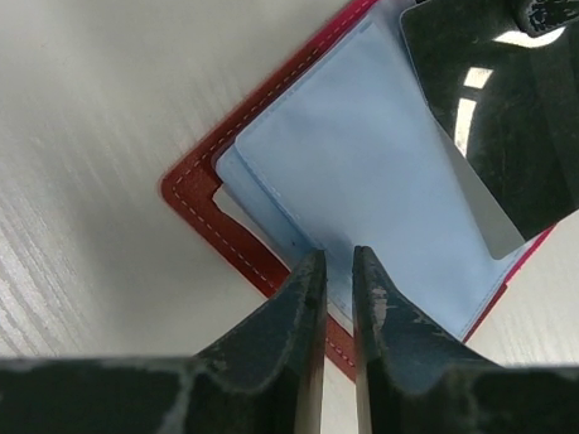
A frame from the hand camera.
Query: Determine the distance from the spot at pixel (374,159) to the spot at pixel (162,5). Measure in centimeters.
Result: Approx. 6.9 centimeters.
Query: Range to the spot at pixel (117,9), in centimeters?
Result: Approx. 13.6 centimeters.
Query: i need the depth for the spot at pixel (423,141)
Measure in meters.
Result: Approx. 0.157 meters.
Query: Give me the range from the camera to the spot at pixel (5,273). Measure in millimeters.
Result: Approx. 136 millimeters.
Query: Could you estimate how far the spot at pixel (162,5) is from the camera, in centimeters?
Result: Approx. 13.9 centimeters.
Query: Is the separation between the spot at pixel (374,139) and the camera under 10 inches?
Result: Yep.
